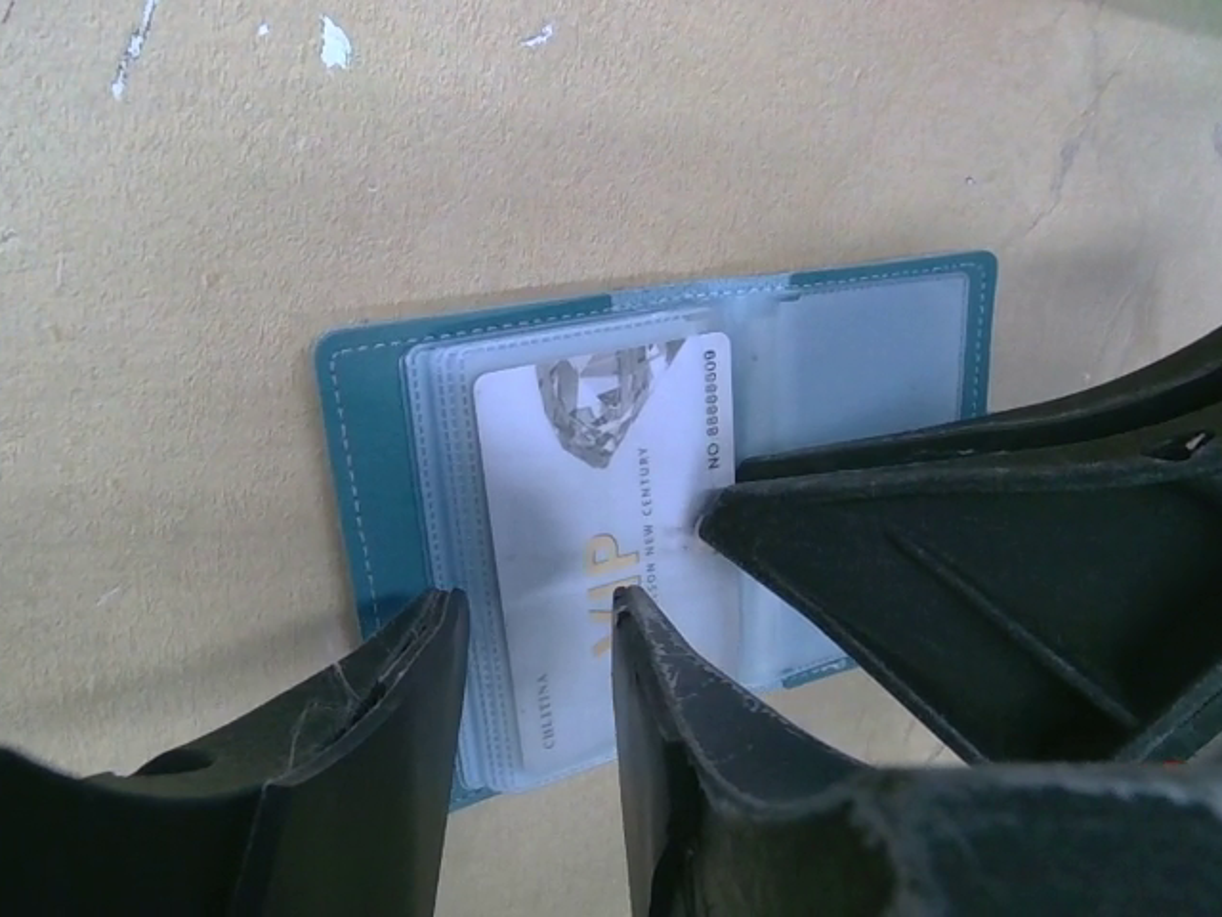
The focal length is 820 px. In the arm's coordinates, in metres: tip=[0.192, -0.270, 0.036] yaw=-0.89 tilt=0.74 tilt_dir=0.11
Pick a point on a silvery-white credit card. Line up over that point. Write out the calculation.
Silvery-white credit card: pixel (604, 425)
Going straight down, the gripper lands at: (509, 581)
Error right in the picture ≈ 0.019 m
Error up in the picture ≈ 0.030 m
Picture right, in the arm's axes = (cos(yaw), sin(yaw)) = (cos(-0.89), sin(-0.89)) = (0.629, -0.777)
Picture up, in the arm's axes = (-sin(yaw), cos(yaw)) = (0.777, 0.629)
Move = error right × picture right + error up × picture up = 0.019 × (0.629, -0.777) + 0.030 × (0.777, 0.629) = (0.035, 0.004) m
New position = tip + move = (0.192, -0.270) + (0.035, 0.004) = (0.227, -0.266) m
Distance to move = √(0.035² + 0.004²) = 0.035 m
Lined up before moving (within 0.02 m)? 0.035 ≥ 0.02, so no
